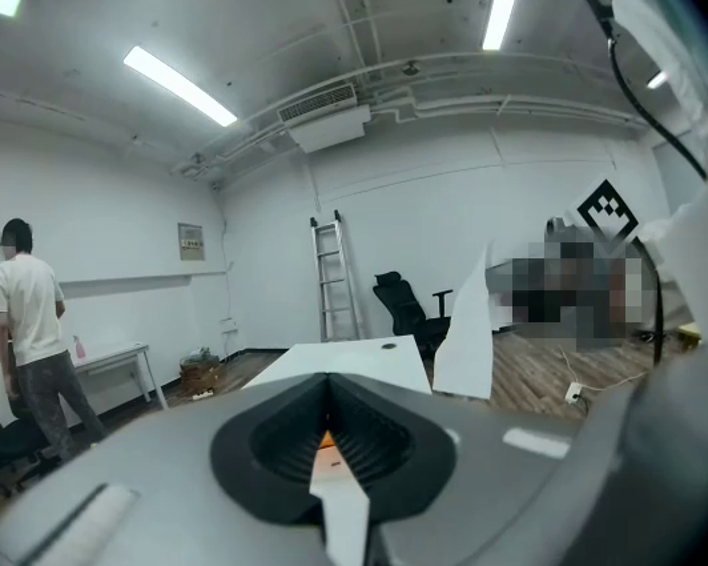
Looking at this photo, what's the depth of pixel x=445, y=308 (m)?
2.31 meters or so.
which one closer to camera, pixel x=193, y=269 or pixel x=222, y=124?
That's pixel x=222, y=124.
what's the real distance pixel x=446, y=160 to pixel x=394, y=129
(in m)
Just about 0.75 meters.
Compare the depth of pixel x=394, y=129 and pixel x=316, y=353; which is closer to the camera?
That would be pixel x=316, y=353.
